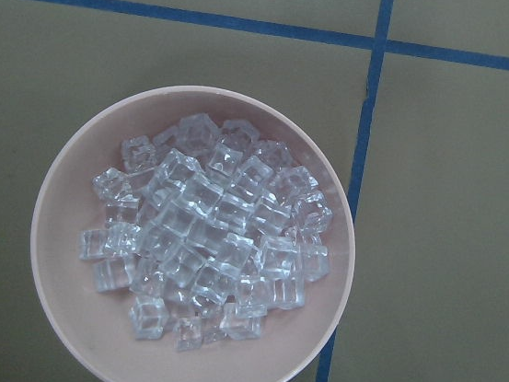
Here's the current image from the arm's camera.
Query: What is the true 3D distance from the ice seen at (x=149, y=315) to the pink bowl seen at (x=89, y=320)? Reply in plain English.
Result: About 4.1 cm.
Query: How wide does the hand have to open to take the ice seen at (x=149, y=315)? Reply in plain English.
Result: 2.8 cm wide.
